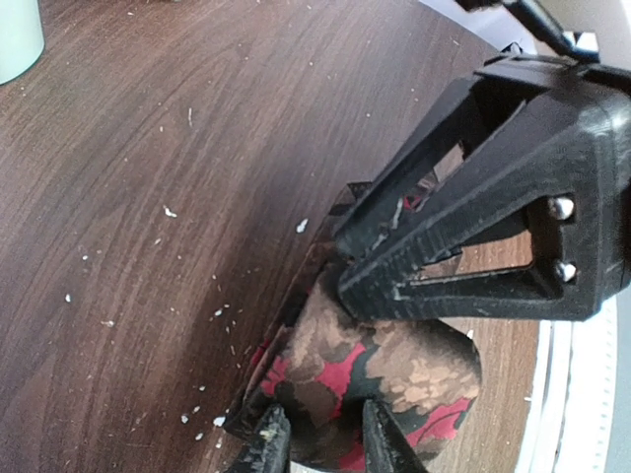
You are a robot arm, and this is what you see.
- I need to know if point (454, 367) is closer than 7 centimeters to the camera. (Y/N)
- N
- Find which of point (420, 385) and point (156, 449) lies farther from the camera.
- point (156, 449)
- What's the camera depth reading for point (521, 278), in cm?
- about 8.3 centimeters
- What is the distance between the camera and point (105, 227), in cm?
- about 14.0 centimeters
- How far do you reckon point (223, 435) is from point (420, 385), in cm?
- about 9.0 centimeters
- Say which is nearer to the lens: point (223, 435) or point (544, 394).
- point (223, 435)
